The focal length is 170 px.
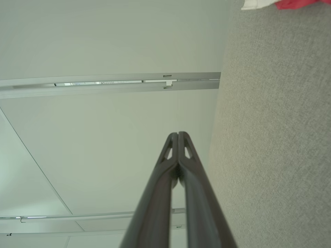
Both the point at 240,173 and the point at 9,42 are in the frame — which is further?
the point at 9,42

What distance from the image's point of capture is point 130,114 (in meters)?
0.77

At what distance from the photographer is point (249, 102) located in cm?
24.6

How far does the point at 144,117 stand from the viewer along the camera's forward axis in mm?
782

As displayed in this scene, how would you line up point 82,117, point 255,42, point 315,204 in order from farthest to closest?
point 82,117, point 255,42, point 315,204

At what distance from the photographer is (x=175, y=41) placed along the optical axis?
2.044 feet

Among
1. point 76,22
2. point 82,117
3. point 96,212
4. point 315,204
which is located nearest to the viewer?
point 315,204

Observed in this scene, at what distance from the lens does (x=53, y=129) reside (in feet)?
2.58

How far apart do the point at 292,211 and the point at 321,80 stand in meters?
0.13

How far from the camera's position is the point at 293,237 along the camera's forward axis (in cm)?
16.7

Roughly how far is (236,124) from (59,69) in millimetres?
684

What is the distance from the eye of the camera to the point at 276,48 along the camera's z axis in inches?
7.12

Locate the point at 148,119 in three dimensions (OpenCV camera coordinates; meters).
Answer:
(-0.076, -0.019, 0.787)

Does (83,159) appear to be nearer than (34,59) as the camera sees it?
No

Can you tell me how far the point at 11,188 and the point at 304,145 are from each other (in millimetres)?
1396

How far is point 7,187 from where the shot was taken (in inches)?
39.42

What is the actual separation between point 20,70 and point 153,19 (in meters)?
0.55

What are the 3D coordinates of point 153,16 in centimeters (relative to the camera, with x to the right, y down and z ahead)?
(-3.9, -37.0, 57.6)

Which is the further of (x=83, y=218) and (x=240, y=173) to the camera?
(x=83, y=218)

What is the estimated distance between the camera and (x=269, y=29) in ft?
0.63

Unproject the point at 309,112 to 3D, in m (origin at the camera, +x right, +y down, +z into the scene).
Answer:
(0.128, -0.011, 0.143)

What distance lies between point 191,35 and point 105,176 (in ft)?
2.74

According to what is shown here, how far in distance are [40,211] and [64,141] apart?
2.260ft
